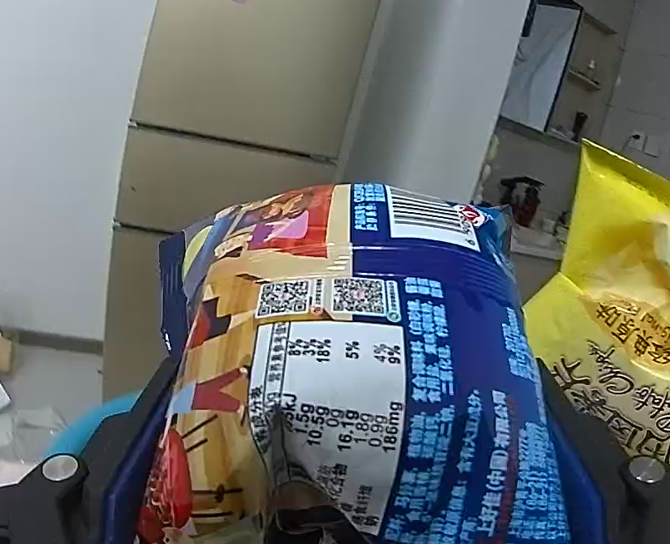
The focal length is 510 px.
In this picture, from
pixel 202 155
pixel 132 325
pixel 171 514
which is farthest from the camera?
pixel 132 325

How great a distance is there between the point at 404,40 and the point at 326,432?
170.1cm

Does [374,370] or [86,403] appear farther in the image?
[86,403]

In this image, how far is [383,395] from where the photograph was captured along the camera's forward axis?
6.6 centimetres

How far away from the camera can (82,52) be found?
1.40 meters

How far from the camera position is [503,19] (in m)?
1.34

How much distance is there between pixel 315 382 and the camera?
0.07 metres

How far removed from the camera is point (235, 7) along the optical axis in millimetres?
1043

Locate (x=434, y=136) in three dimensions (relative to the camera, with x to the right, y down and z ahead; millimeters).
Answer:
(288, -395, 1434)

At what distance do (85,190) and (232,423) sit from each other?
176.9 centimetres

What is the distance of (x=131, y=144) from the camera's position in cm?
110.4

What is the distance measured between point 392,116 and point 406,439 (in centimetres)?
162.4

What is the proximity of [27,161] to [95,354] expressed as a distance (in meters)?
0.78

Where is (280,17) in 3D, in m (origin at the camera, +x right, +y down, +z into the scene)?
(-0.131, -0.593, 1.086)

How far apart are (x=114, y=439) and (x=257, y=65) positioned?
117.2 cm

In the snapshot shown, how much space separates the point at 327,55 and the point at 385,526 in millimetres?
1230

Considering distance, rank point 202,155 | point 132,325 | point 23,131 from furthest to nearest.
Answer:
1. point 23,131
2. point 132,325
3. point 202,155

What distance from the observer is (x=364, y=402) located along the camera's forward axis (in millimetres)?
66

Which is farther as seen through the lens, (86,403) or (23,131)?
(86,403)

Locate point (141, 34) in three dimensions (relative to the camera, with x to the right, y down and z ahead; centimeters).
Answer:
(-63.5, -75.2, 143.7)

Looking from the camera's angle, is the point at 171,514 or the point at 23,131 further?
the point at 23,131

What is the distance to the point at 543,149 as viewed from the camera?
2.07 metres

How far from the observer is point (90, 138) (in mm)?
1527
